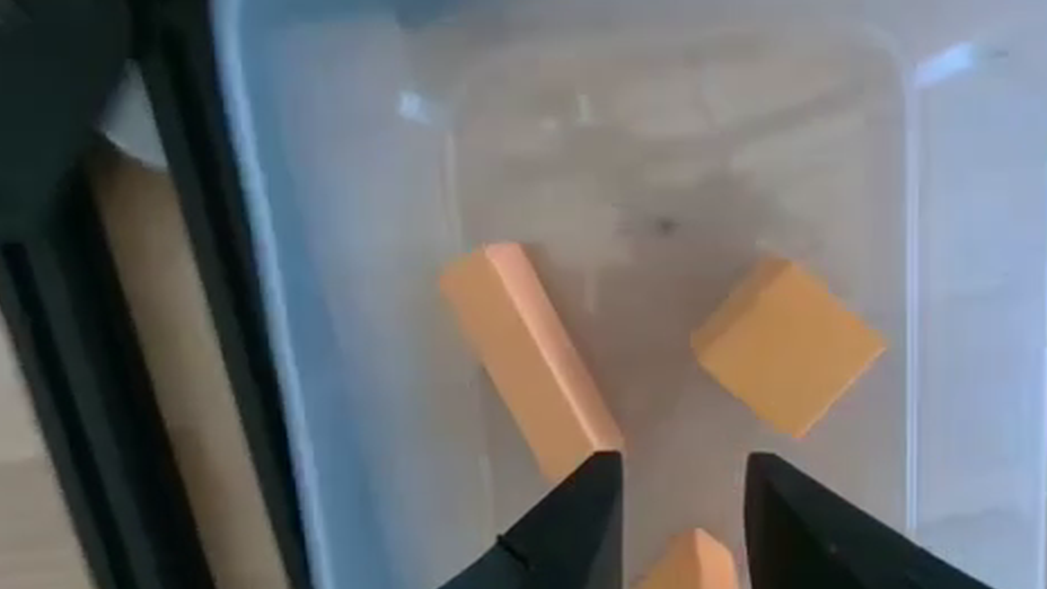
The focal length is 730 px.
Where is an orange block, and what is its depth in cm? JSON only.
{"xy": [493, 289], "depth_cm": 17.7}
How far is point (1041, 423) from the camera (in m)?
0.201
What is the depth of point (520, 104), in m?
0.194
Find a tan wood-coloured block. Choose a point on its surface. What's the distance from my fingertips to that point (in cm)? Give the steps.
Where the fingertips would meet: pixel (685, 492), depth ≈ 11.0 cm
Tan wood-coloured block: pixel (784, 346), depth ≈ 17.3 cm
Forward = object depth - fingertip depth = 17.3 - 11.0 = 6.3 cm
Right of the fingertips ≈ 2.9 cm
Down from the fingertips ≈ -2.3 cm
Total distance = sqrt(forward^2 + right^2 + down^2) = sqrt(6.3^2 + 2.9^2 + (-2.3)^2) = 7.3 cm
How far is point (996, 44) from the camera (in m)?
0.186
